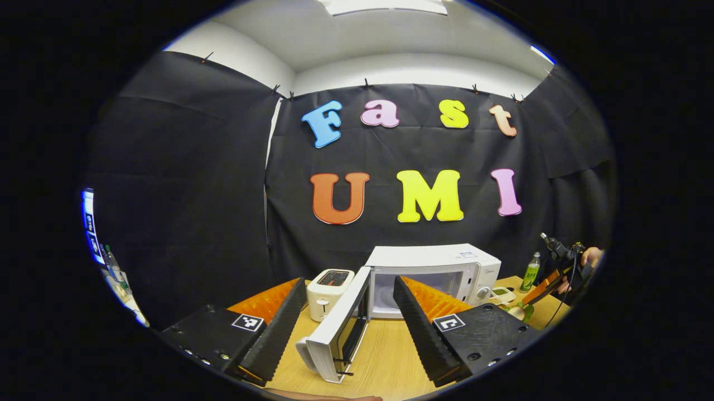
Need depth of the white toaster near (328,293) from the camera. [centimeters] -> I'd estimate 43.5 centimeters.
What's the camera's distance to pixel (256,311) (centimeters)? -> The depth is 7.7 centimeters.
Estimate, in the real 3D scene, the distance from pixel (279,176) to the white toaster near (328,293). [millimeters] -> Looks like 814 millimeters.
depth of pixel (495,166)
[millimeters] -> About 764 millimeters from the camera.
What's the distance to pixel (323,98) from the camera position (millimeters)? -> Its depth is about 1014 millimeters.
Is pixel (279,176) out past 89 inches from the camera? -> No
